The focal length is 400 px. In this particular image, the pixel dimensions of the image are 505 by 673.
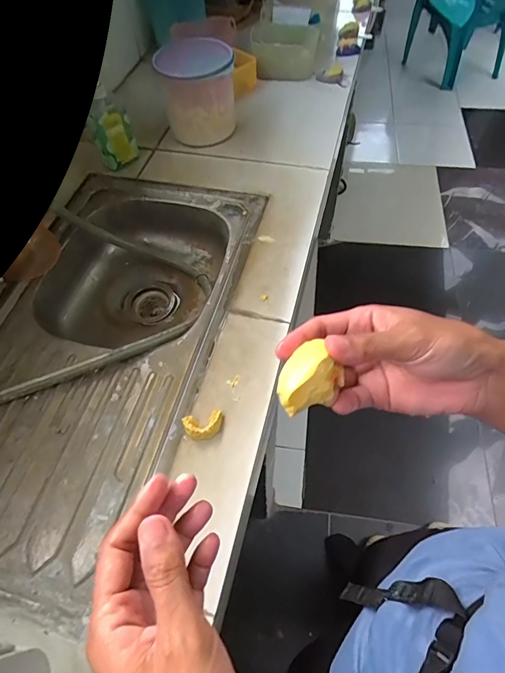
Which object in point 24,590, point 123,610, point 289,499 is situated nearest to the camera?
point 123,610

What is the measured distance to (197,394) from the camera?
0.578 meters

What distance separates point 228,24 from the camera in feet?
3.411

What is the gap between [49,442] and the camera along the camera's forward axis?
1.803 ft

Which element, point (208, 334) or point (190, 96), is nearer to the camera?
point (208, 334)

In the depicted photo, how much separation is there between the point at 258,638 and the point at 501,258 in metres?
1.675

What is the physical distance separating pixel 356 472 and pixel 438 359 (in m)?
1.163

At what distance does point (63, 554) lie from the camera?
481mm

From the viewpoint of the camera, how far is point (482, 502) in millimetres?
1236

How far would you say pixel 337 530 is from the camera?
1.208 metres

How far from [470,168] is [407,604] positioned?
2354 mm

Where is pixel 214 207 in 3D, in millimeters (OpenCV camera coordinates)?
(-77, -262, 802)

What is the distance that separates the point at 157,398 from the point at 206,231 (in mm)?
406

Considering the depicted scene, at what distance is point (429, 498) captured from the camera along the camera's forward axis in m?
1.264

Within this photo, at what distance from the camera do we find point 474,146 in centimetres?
217.7

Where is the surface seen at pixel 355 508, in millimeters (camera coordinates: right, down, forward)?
(330, 551, 1265)

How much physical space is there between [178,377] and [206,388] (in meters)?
0.049

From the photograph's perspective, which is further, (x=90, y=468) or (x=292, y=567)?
(x=292, y=567)

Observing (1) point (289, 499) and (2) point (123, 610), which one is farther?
(1) point (289, 499)

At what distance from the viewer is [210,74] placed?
0.785 m

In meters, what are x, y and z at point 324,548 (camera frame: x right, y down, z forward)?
(0.212, 0.623, 1.163)

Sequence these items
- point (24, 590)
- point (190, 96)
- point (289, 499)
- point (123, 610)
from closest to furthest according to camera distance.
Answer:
point (123, 610)
point (24, 590)
point (190, 96)
point (289, 499)

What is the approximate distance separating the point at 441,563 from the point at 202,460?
0.296 meters
